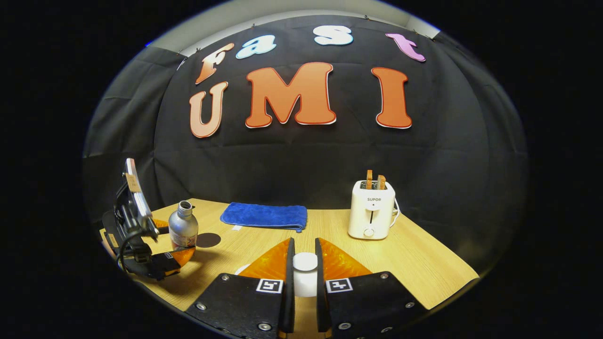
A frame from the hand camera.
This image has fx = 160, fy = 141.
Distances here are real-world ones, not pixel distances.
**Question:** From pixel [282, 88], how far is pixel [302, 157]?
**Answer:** 32.9 cm

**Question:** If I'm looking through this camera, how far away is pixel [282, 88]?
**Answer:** 50.6 cm

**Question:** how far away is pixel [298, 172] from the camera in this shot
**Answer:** 58.8 cm

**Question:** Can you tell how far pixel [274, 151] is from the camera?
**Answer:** 58.3 cm

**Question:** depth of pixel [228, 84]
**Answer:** 54.2 cm

